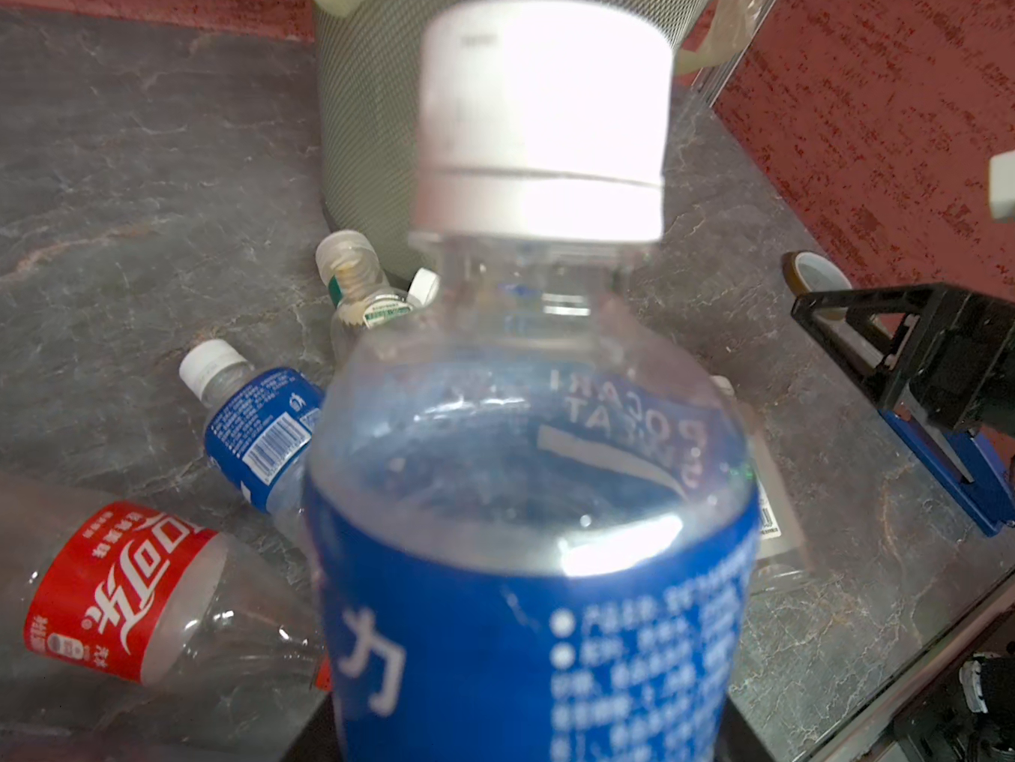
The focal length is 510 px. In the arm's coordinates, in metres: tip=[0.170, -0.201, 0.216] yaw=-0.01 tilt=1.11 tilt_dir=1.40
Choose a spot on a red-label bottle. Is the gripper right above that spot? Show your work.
Red-label bottle: pixel (120, 592)
Where the gripper would land: (383, 730)
Error right in the picture ~ -0.115 m
Error up in the picture ~ 0.040 m
Picture right, in the arm's axes = (cos(yaw), sin(yaw)) = (cos(-0.01), sin(-0.01)) = (1.000, -0.010)
Picture up, in the arm's axes = (-sin(yaw), cos(yaw)) = (0.010, 1.000)
Move = error right * picture right + error up * picture up = -0.115 * (1.000, -0.010) + 0.040 * (0.010, 1.000) = (-0.115, 0.041) m
Goal = tip + move = (0.170, -0.201) + (-0.115, 0.041) = (0.055, -0.160) m
Distance to move = sqrt((-0.115)**2 + 0.041**2) = 0.122 m
Lined up (within 0.02 m)? 0.122 >= 0.02, so no
